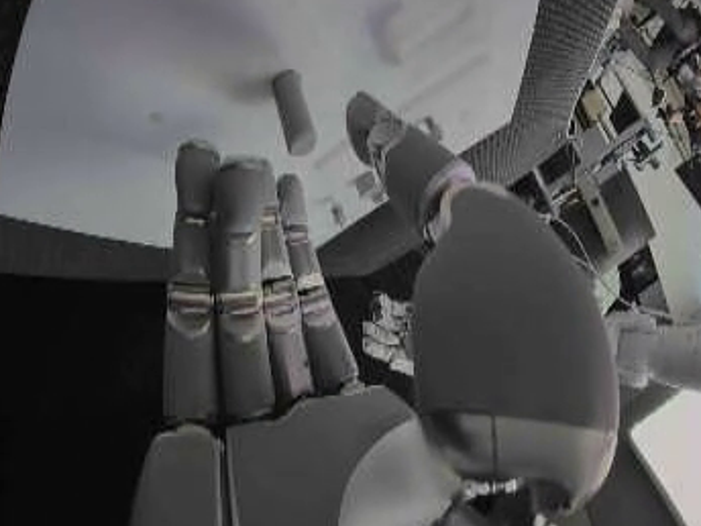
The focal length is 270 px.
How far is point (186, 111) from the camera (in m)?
0.138
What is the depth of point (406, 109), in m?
0.231
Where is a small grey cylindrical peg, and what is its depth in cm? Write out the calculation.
Position in the image: (296, 121)
Opposite edges: (284, 71), (305, 154)
Size in pixels = √((305 − 284)² + (154 − 71)²) = 86 px
Real size ≈ 4.4 cm
Depth = focal length × real size ÷ size in pixels = 270 × 4.4 ÷ 86 = 13.8 cm
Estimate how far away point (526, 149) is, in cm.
49.0
